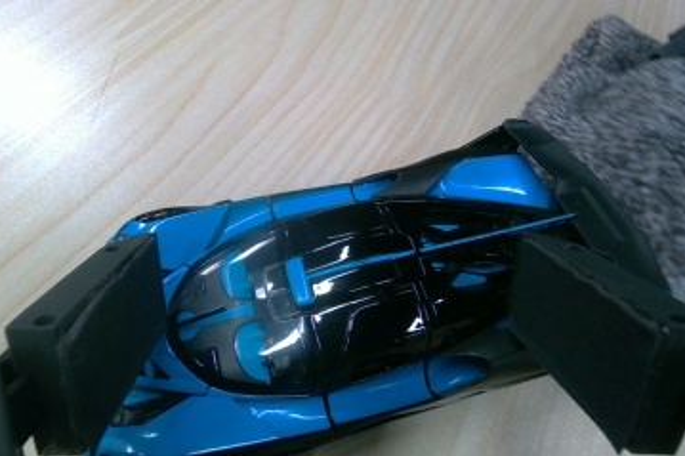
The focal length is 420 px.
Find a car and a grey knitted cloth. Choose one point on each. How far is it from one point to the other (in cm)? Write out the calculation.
Car: at (338, 283), depth ≈ 9.4 cm
Grey knitted cloth: at (615, 102), depth ≈ 14.1 cm
Gap across the image ≈ 11.4 cm
Depth gap = 14.1 − 9.4 = 4.7 cm
Total distance = √(gap across the image² + depth gap²) = √(11.4² + 4.7²) = 12.3 cm
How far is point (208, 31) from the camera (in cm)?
19.2
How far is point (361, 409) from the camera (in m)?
0.092
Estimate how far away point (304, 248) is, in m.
0.100
